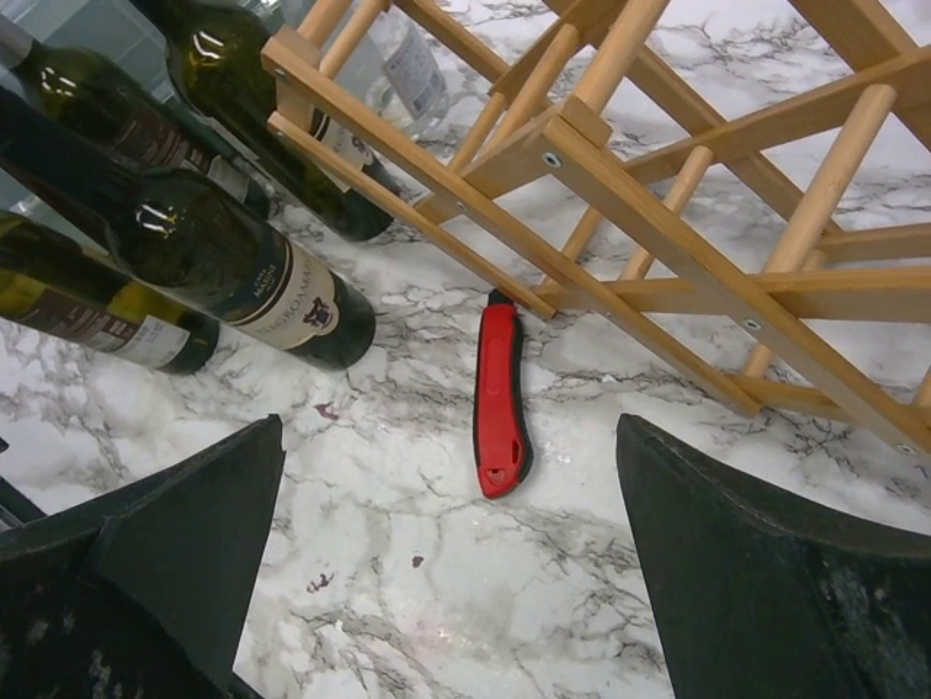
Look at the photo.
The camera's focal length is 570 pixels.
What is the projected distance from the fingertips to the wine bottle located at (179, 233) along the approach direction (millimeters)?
approx. 172 millimeters
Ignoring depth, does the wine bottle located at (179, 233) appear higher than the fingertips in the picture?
yes
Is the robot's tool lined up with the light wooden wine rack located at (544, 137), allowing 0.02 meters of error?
no
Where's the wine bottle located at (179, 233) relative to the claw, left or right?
left
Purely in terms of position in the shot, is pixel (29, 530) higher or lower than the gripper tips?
lower
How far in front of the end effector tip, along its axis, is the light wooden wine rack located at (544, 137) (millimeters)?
approx. 91 millimeters
